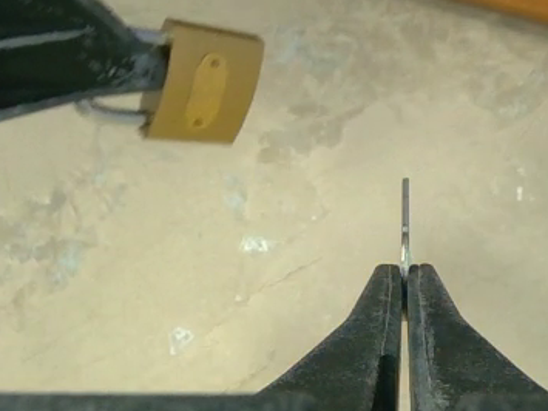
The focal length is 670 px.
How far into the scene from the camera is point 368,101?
43.0 cm

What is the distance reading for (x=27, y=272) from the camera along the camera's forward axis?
48.7 cm

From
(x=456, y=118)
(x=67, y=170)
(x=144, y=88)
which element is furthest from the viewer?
(x=67, y=170)

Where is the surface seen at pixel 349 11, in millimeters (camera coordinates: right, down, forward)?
(54, -136, 471)

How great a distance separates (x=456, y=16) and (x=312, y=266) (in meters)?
0.19

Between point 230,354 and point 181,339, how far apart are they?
0.116 feet

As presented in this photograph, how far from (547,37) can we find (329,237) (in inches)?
7.20

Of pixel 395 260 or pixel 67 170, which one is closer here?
pixel 395 260

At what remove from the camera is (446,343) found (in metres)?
0.09

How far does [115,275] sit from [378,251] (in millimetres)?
176

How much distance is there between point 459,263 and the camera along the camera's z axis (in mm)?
356

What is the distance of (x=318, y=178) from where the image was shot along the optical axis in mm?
420

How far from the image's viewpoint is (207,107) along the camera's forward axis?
27.9 centimetres

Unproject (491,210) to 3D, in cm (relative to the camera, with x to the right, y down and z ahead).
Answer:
(12.2, 0.3, 36.1)

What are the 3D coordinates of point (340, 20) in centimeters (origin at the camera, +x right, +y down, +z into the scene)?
(4.8, -12.9, 47.1)

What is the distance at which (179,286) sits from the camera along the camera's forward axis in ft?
1.41

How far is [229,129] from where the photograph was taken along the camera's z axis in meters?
0.29

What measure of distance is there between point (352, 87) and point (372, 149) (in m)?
0.05

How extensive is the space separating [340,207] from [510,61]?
0.458 ft

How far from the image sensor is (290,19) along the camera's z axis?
19.32 inches

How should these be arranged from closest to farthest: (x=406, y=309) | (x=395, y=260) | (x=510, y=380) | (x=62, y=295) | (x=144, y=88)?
(x=510, y=380)
(x=406, y=309)
(x=144, y=88)
(x=395, y=260)
(x=62, y=295)

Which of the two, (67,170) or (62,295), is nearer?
(62,295)
